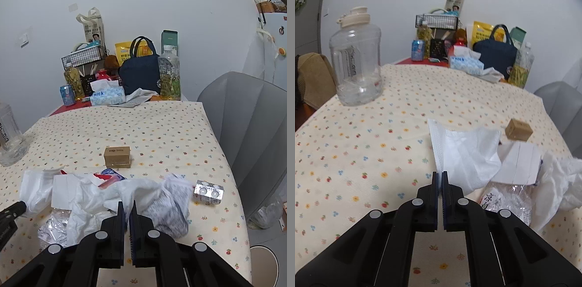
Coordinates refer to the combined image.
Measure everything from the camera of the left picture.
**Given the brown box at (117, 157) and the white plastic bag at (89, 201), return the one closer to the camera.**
Pretty sure it's the white plastic bag.

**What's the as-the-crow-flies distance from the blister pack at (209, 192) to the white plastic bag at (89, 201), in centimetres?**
Approximately 15.3 cm.

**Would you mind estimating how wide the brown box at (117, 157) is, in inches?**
Somewhere near 1.9 in.

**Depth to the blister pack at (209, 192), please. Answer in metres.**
Close to 0.179 m.

